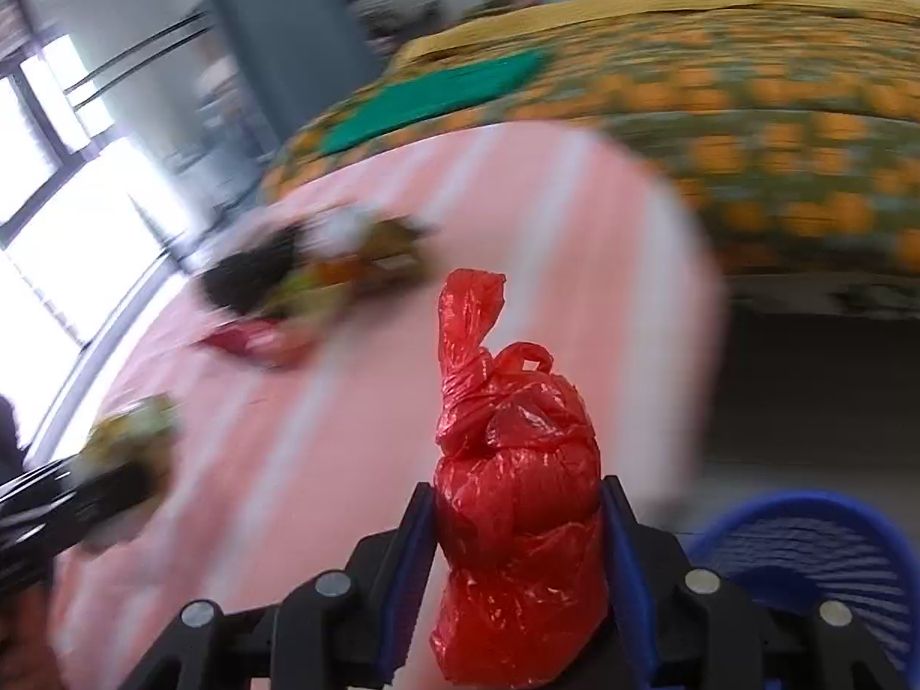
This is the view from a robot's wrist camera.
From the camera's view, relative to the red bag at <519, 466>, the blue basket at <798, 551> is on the right.
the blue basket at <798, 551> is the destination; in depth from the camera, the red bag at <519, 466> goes farther
